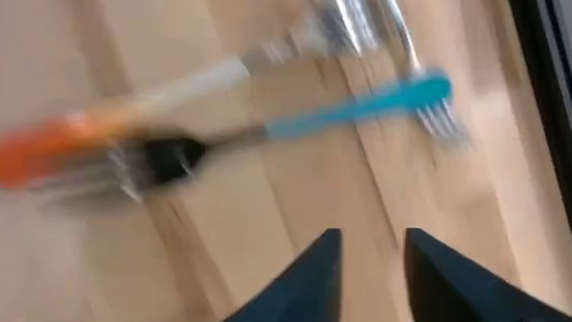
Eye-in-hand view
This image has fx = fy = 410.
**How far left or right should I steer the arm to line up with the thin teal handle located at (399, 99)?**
Right 2.0 centimeters.

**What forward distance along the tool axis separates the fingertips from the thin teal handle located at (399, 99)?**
12.7 centimeters.

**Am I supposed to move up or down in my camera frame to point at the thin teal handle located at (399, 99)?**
Up.

